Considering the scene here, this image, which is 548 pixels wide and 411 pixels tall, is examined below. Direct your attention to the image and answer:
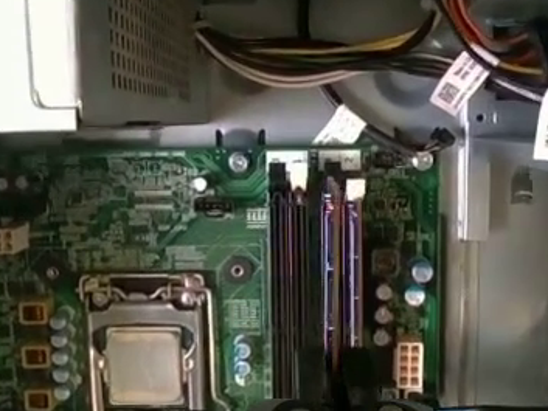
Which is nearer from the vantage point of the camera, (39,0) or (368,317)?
(39,0)

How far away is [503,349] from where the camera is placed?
0.268 meters

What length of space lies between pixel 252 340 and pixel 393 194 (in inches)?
3.24

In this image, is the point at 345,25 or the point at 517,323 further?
the point at 517,323

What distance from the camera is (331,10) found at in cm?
24.2

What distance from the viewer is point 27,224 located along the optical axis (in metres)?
0.247

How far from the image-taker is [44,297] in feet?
0.820

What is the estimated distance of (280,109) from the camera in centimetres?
24.8

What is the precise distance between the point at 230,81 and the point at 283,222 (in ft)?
0.201

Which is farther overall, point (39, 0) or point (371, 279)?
point (371, 279)

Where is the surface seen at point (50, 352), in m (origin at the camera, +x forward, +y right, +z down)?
(0.251, -0.090, 0.060)

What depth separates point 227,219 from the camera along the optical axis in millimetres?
246

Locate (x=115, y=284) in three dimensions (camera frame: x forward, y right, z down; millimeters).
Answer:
(248, -63, 32)

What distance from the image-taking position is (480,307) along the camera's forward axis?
10.43 inches

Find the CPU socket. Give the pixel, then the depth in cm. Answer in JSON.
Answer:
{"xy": [148, 349], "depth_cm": 24.9}

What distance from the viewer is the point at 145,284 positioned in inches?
9.78

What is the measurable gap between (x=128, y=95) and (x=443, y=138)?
0.476ft

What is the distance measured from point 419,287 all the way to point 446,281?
0.075 ft
